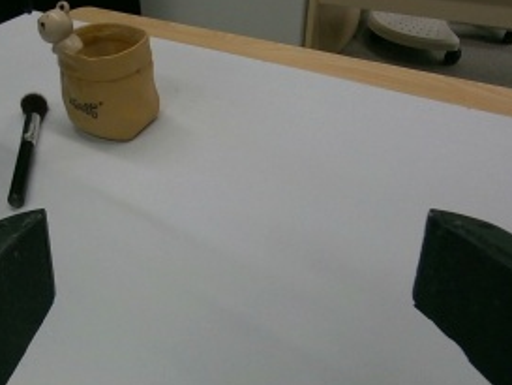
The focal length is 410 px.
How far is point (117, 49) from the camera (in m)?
0.362
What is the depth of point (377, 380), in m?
0.195
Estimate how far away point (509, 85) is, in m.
1.507
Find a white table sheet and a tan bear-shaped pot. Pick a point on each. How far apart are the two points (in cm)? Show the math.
White table sheet: at (237, 224), depth ≈ 27.6 cm
Tan bear-shaped pot: at (109, 92), depth ≈ 32.2 cm
Gap across the image ≈ 13.9 cm
Depth gap = 32.2 − 27.6 = 4.6 cm
Total distance = √(gap across the image² + depth gap²) = √(13.9² + 4.6²) = 14.6 cm
